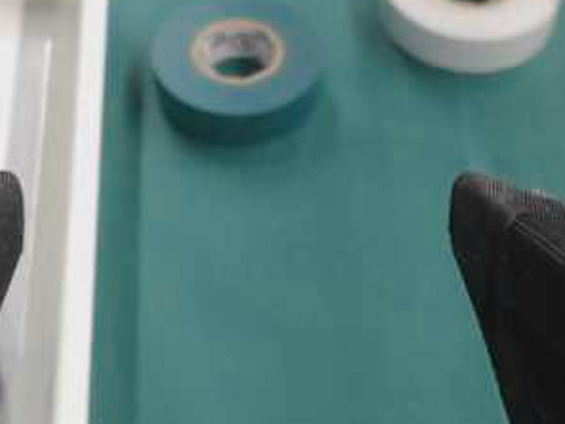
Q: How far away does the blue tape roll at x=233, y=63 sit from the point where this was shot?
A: 51.7 centimeters
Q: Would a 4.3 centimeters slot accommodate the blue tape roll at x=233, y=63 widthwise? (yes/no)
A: no
